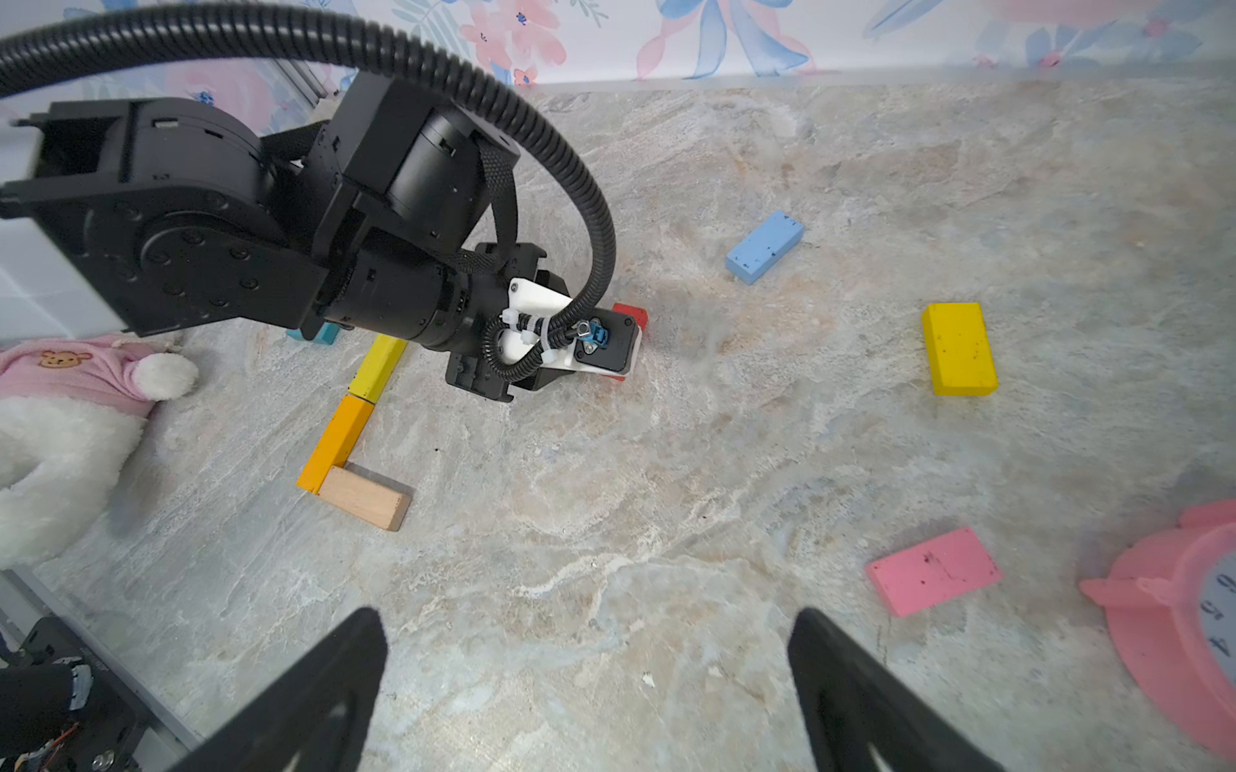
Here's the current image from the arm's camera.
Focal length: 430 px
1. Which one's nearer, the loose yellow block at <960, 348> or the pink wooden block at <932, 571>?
The pink wooden block, by the look of it.
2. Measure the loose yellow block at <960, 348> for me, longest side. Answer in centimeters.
6.4 cm.
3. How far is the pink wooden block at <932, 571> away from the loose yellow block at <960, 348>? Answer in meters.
Somewhere around 0.143 m.
